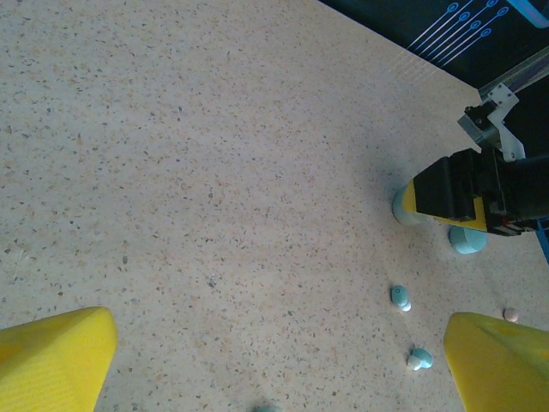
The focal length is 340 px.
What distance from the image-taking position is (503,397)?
0.238 ft

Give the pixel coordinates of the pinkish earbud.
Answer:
(512,315)

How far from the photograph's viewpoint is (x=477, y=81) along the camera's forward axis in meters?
0.748

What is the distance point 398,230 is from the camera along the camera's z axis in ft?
1.306

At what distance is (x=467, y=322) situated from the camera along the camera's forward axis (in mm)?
85

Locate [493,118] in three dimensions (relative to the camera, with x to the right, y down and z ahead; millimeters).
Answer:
(214, -85, 322)

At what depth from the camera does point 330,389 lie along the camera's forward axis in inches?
10.72

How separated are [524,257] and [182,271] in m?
0.580

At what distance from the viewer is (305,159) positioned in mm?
358

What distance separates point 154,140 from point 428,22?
56.7 cm

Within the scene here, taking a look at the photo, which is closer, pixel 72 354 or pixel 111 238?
pixel 72 354

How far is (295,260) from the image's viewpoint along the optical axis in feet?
0.990

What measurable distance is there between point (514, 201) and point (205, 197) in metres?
0.272

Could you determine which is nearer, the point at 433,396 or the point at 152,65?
the point at 152,65

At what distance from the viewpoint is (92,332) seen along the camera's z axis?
8.3cm

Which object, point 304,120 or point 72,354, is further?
point 304,120

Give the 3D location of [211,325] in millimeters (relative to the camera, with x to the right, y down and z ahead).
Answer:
(-46, 87, 241)

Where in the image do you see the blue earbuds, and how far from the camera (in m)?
(401, 296), 0.342 m

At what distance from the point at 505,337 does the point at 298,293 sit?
0.223m
